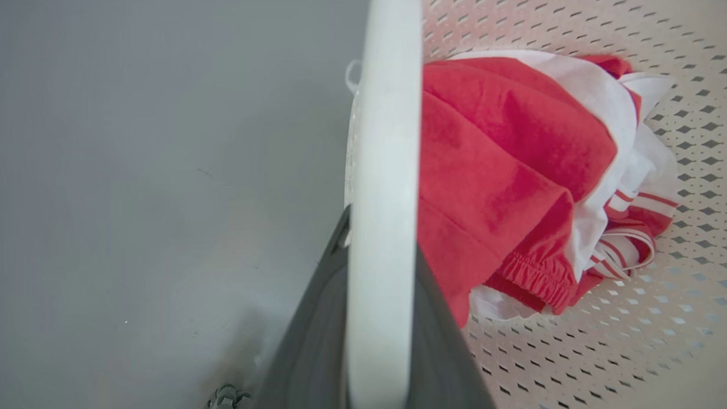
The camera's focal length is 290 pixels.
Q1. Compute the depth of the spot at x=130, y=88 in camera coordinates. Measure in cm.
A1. 24.0 centimetres.

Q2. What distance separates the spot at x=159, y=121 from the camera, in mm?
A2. 246 millimetres.

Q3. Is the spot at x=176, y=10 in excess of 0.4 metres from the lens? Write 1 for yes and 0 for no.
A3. 0

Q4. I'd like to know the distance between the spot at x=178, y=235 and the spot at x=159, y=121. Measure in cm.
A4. 10.3 centimetres.

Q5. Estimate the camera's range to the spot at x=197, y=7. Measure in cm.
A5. 23.6 centimetres.

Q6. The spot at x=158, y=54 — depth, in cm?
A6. 23.8 centimetres.

